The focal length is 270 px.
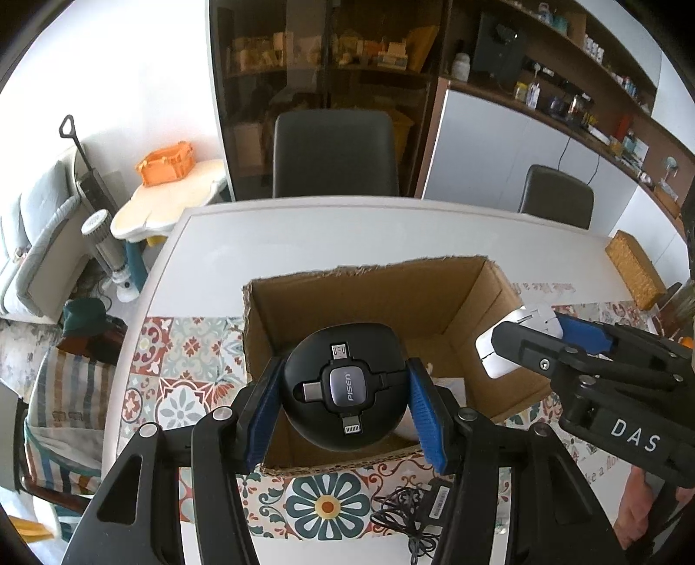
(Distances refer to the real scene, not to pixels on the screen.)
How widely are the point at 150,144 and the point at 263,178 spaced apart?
828mm

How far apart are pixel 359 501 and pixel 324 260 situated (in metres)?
0.352

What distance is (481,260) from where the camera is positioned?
23.9 cm

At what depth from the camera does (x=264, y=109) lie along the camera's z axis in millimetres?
869

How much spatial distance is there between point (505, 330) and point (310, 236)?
1.310 feet

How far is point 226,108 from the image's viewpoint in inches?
31.34

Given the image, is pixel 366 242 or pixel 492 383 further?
pixel 366 242

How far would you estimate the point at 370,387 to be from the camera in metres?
0.095

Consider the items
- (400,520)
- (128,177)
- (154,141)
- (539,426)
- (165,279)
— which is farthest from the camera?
(128,177)

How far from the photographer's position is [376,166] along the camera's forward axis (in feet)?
2.523

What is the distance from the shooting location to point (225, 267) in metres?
0.417

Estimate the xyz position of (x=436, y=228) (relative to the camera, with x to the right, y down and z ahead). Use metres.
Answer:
(0.185, -0.135, 0.504)

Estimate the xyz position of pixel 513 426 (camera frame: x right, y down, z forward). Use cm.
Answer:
(22.6, 17.6, 27.4)

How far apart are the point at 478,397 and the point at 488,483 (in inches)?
10.92

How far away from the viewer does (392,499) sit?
0.745ft

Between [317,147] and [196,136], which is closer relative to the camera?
[317,147]

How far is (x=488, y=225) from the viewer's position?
0.531 m

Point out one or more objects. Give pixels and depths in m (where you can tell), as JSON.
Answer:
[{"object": "wicker basket", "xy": [634, 270]}, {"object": "round black PISEN cable hub", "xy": [343, 385]}, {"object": "open cardboard box", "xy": [382, 278], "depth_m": 0.229}]
